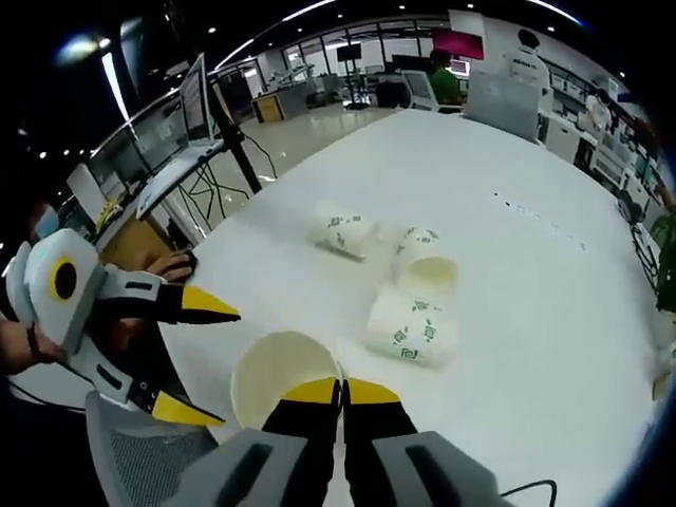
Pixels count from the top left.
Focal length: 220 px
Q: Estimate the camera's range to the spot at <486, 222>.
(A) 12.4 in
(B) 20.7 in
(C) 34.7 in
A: (A) 12.4 in
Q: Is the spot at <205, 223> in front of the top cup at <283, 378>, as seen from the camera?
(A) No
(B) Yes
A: (A) No
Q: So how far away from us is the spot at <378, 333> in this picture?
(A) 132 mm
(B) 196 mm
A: (B) 196 mm
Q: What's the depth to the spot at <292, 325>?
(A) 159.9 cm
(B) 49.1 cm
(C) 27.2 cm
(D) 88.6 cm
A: (C) 27.2 cm
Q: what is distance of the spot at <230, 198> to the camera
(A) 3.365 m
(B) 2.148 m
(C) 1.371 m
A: (B) 2.148 m
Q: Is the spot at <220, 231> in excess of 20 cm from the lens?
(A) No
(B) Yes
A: (B) Yes
